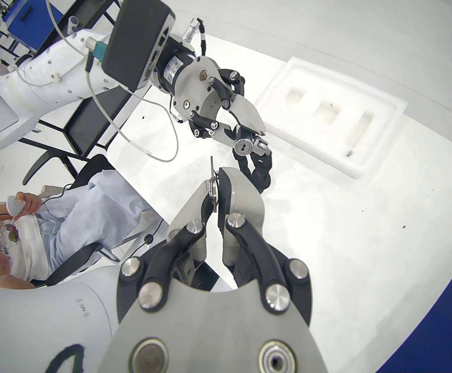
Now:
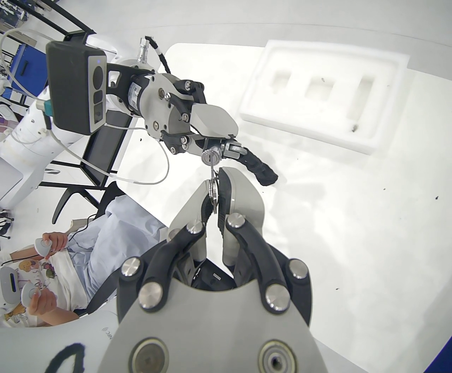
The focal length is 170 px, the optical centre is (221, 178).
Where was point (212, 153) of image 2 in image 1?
[247, 142]
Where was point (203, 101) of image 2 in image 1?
[242, 94]
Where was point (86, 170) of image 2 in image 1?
[69, 136]
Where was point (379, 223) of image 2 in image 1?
[353, 239]
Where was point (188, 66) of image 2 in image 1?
hidden
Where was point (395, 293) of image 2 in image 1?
[356, 303]
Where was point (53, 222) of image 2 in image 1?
[23, 183]
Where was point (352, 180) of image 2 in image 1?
[337, 198]
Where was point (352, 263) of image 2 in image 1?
[324, 271]
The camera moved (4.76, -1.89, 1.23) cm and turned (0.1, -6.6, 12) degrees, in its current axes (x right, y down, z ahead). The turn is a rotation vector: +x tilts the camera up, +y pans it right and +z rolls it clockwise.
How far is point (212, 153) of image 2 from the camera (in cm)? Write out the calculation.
In image 1: (247, 142)
Lens distortion: small
Corrected for the turn = (247, 142) rotated by (-0.1, 6.6, -12) degrees = (259, 135)
Disparity in x = 259 − 212 = 47 px
Pixels from centre = 259 − 221 = 38 px
Depth = (focal length × move right − pixels from centre × move ahead) / disparity = (170 × 4.76 − 38 × 1.23) / 47 = (809.2 − 46.74) / 47 = 762.46 / 47 = 16.2 cm
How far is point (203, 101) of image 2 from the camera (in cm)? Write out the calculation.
In image 1: (242, 94)
Lens distortion: small
Corrected for the turn = (242, 94) rotated by (-0.1, 6.6, -12) degrees = (244, 88)
Disparity in x = 244 − 203 = 41 px
Pixels from centre = 244 − 221 = 23 px
Depth = (focal length × move right − pixels from centre × move ahead) / disparity = (170 × 4.76 − 23 × 1.23) / 41 = (809.2 − 28.29) / 41 = 780.91 / 41 = 19.0 cm
